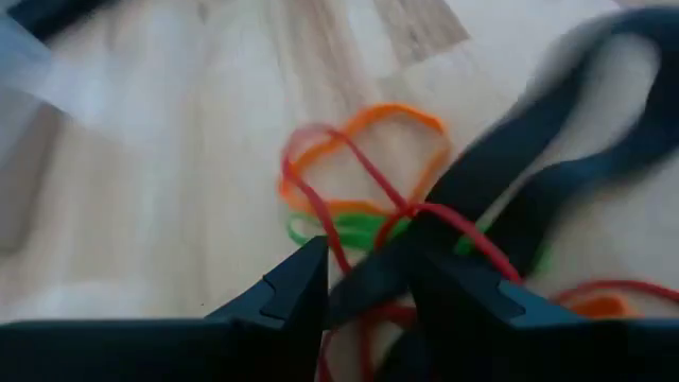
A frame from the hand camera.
**Does pixel (93, 354) lie farther from the camera than pixel (470, 349)? True or false?**
False

**From where the camera is, is pixel (448, 320) the more distant one compared to pixel (581, 344)? True or false?**
True

**Compute the depth of pixel (487, 324) in camera coordinates. Give it in centimetres.**
6.3

**16 centimetres — is pixel (301, 304) closer than that to the camera? True or false?**
True

**Pixel (470, 349) is how far from pixel (448, 320) (centimetres)?**
1.0

**For this image, is pixel (498, 302) less than 10 centimetres away from the camera? True or false?**
True

